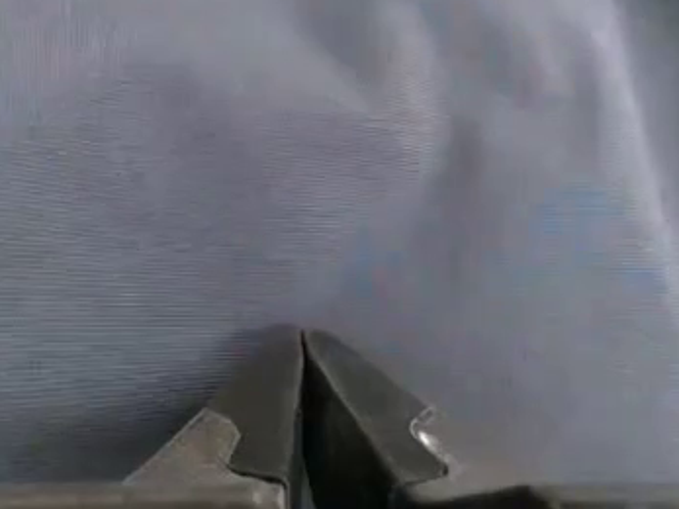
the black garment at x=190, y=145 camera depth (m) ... 0.116
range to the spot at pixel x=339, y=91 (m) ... 0.132
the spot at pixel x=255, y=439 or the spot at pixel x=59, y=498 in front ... spot at pixel x=59, y=498
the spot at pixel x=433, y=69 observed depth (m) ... 0.144
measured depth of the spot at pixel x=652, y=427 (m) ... 0.139
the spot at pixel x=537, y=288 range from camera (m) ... 0.137
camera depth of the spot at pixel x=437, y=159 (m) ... 0.137
